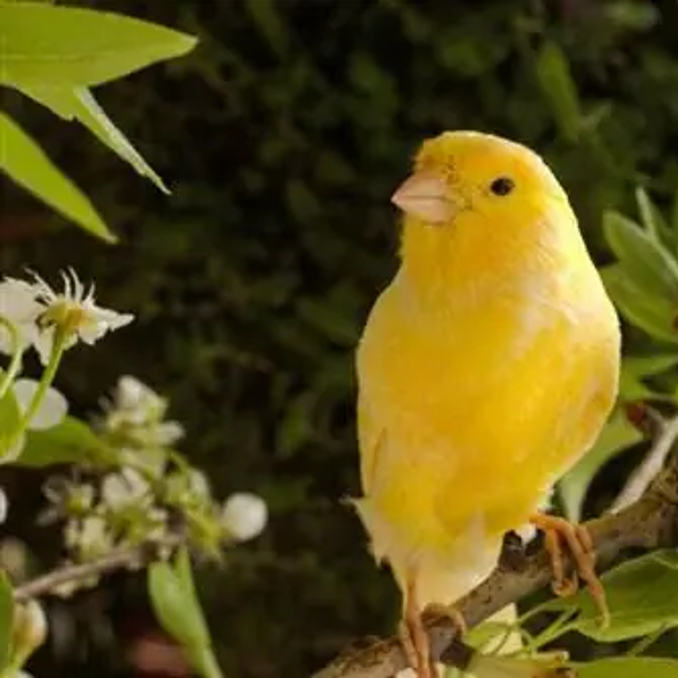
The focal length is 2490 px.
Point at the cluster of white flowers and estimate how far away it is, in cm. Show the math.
Position in the image: (145, 487)
Edges: (51, 479), (265, 522)
Apparent size = sqrt((265 - 51)^2 + (522 - 479)^2) = 218 px
Actual size ≈ 5.0 cm
Distance = focal length * actual size / apparent size = 2490 * 5.0 / 218 = 57.1 cm
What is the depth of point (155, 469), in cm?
56.8
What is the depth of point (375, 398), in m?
0.426
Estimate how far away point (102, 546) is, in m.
0.565
